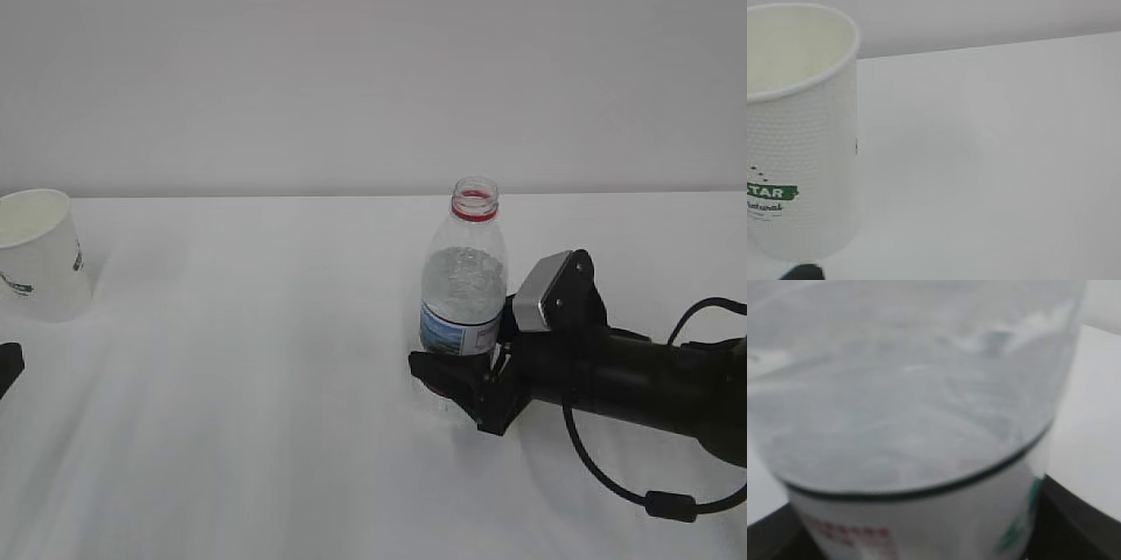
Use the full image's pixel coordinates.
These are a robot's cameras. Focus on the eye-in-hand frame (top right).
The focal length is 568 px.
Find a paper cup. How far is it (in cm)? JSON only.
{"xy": [771, 129], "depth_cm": 23.9}
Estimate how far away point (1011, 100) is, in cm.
42.9
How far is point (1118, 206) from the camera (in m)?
0.337
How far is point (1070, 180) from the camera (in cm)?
35.6
